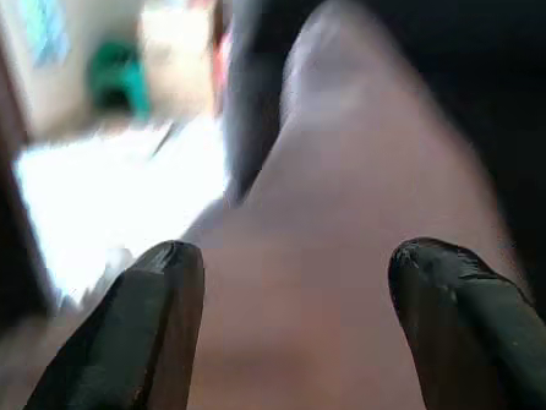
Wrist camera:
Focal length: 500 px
Q: Which is further into the scene, the spot at pixel <295, 77> or the spot at pixel <393, 283>?
A: The spot at pixel <295, 77>
Q: depth of the spot at pixel <126, 322>
Use cm.
A: 6.6 centimeters
Q: What is the range offset of the spot at pixel <238, 162> behind the spot at pixel <192, 260> (cm)?
A: 54.4 centimeters
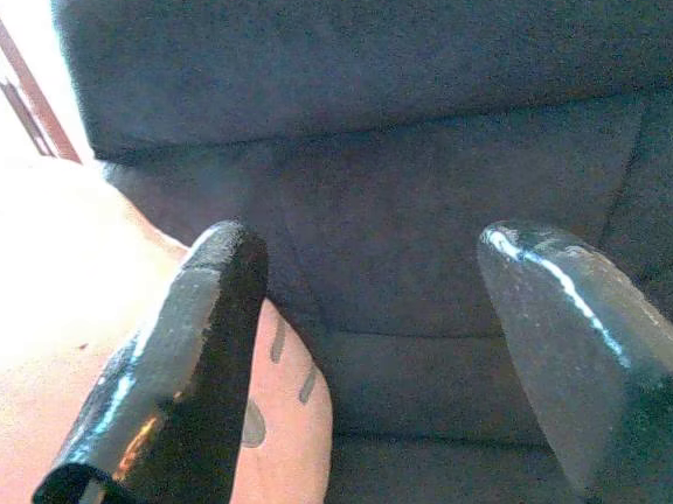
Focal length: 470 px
Q: Which is further into the scene, the spot at pixel <84, 261> or the spot at pixel <409, 494>?
A: The spot at pixel <409, 494>
Q: depth of the spot at pixel <411, 288>
Use cm.
A: 42.0 centimeters
Q: What is the range offset of the spot at pixel <559, 156> behind the spot at pixel <548, 366> (cm)?
A: 29.6 centimeters
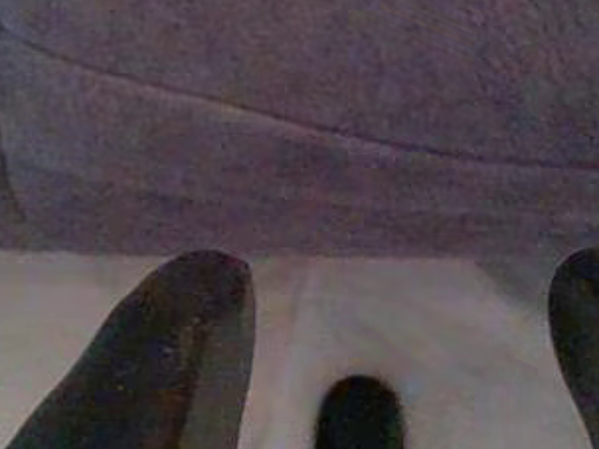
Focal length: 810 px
Q: Which is further into the scene, the spot at pixel <40, 101> or the spot at pixel <155, 321>?
A: The spot at pixel <40, 101>
Q: depth of the spot at pixel <269, 6>
Use cm.
A: 22.1 centimeters
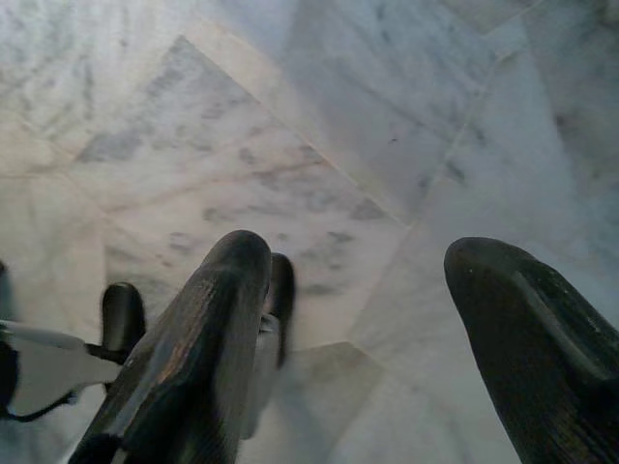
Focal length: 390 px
Q: Which is further into the scene, the spot at pixel <601, 325> or the spot at pixel <118, 270>?
A: The spot at pixel <118, 270>
Q: depth of the spot at pixel <374, 241>
Use cm.
A: 64.4 centimeters
